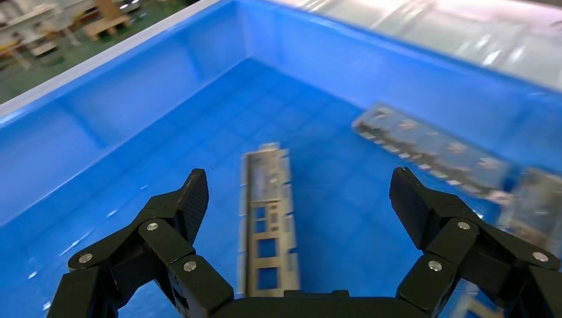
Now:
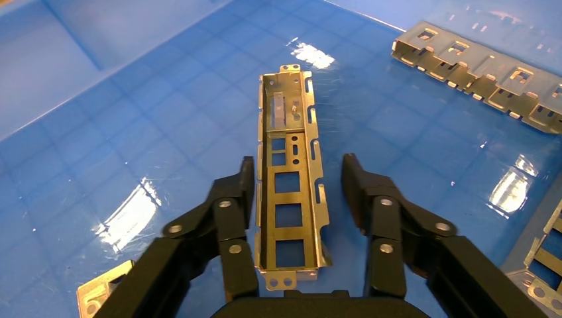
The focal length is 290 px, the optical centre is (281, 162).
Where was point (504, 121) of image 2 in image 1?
[447, 187]
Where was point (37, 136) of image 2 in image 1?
[43, 211]
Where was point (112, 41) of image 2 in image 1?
[113, 122]
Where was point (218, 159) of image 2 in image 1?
[210, 230]
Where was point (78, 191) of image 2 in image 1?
hidden
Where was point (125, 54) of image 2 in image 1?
[124, 132]
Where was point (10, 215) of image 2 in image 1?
[19, 291]
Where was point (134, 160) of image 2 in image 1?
hidden
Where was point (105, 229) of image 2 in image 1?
hidden
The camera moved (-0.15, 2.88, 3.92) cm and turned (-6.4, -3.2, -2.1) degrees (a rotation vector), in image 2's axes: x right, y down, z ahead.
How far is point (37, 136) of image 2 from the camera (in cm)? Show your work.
Match in image 1: (43, 211)
Lens distortion: small
With the camera's turn undone = (43, 211) rotated by (6.4, 3.2, 2.1) degrees = (70, 169)
Shift in x = 70 - 37 = 33 px
Pixels from centre = 70 - 281 = -211 px
Depth = (focal length × move right - pixels from centre × move ahead) / shift = (290 × (-0.15) - (-211) × 3.92) / 33 = (-43.5 - (-827.12)) / 33 = 783.62 / 33 = 23.7 cm
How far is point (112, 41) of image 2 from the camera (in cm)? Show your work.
Match in image 1: (113, 122)
Lens distortion: small
With the camera's turn undone = (113, 122) rotated by (6.4, 3.2, 2.1) degrees = (133, 84)
Shift in y = 84 - 41 = 43 px
Pixels from centre = 84 - 162 = -78 px
Depth = (focal length × move down - pixels from centre × move ahead) / shift = (290 × 2.88 - (-78) × 3.92) / 43 = (835.2 - (-305.76)) / 43 = 1140.96 / 43 = 26.5 cm
